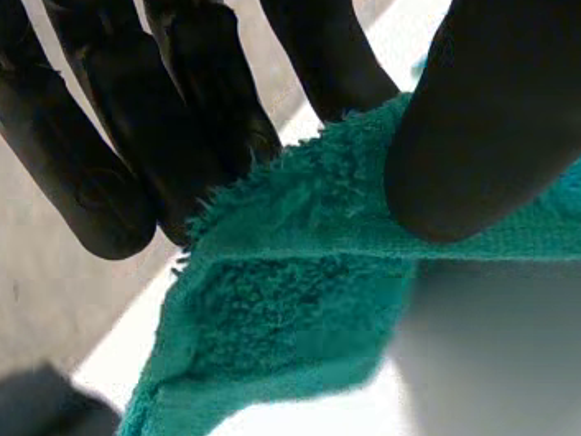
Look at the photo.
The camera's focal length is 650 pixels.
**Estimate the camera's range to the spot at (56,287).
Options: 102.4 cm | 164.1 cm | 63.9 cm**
63.9 cm

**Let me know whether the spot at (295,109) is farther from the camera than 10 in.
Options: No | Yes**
Yes

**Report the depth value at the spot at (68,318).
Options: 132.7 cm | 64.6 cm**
64.6 cm

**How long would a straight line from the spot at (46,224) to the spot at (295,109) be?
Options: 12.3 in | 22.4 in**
12.3 in

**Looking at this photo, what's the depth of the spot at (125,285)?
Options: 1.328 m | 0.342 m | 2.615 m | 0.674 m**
0.674 m

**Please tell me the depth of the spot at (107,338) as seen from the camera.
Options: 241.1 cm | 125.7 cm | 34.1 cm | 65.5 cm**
65.5 cm

